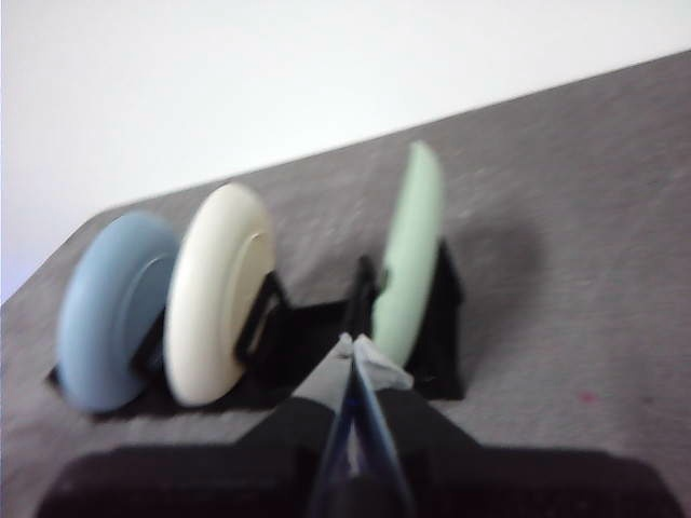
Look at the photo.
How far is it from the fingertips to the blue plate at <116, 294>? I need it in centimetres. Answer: 34.6 centimetres
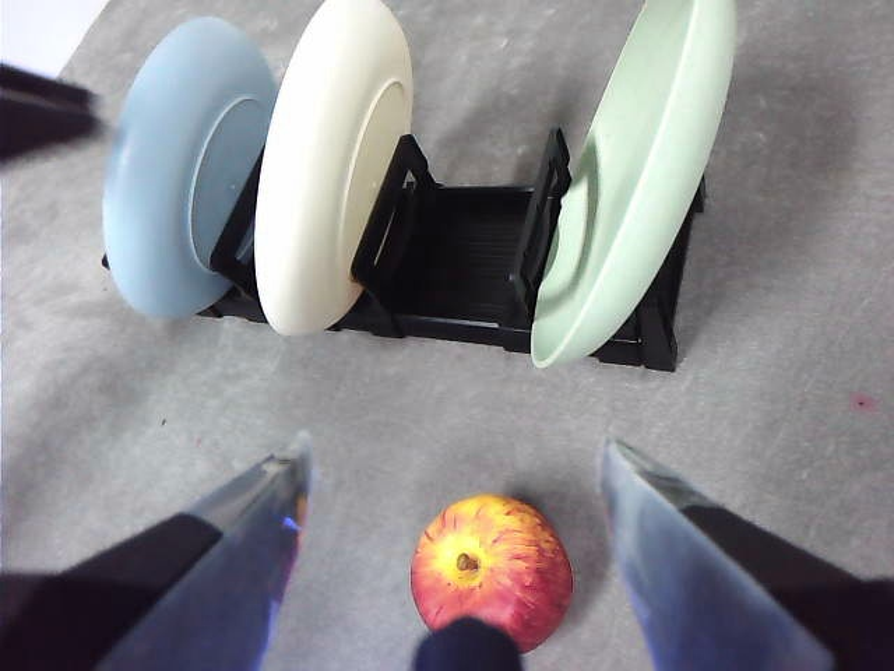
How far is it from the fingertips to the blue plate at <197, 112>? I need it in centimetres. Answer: 30.8 centimetres
